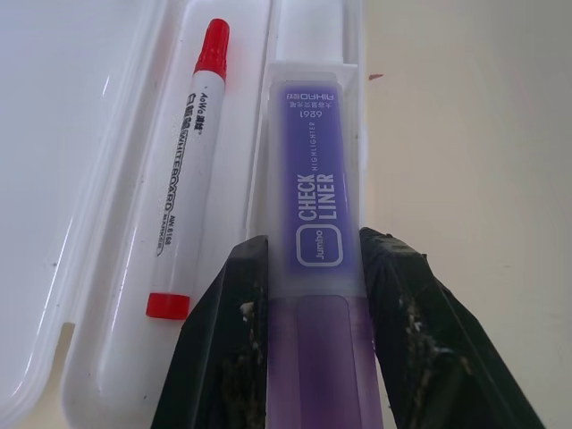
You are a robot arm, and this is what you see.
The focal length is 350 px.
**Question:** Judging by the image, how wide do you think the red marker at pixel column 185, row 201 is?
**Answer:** 0.5 in

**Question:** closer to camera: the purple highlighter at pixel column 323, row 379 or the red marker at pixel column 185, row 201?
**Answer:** The purple highlighter

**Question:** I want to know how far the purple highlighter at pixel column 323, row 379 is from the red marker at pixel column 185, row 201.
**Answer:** 3.0 in

